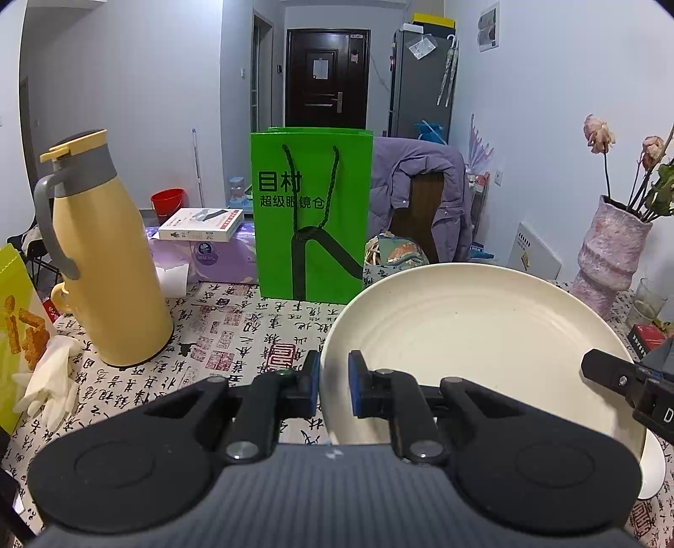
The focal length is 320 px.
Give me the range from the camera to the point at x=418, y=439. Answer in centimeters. 6.2 centimeters
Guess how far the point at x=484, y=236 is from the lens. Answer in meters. 1.890 meters
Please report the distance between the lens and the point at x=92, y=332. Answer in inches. 13.4 inches
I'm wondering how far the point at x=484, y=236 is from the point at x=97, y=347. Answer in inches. 81.2 inches
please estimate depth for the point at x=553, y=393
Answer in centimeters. 15.5 centimeters
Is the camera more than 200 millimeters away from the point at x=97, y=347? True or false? true
